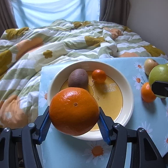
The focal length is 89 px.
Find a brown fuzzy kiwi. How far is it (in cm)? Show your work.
Pixel: (78, 79)
Endpoints: (68, 76), (88, 80)
Apparent size = sqrt((88 - 68)**2 + (80 - 76)**2) = 20 px
Real size ~ 4.7 cm
Depth = focal length * real size / apparent size = 89 * 4.7 / 20 = 20.9 cm
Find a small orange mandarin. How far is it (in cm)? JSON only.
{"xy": [98, 76], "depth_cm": 20.9}
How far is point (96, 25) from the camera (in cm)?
84.8
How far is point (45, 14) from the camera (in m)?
0.961
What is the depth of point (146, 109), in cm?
18.5
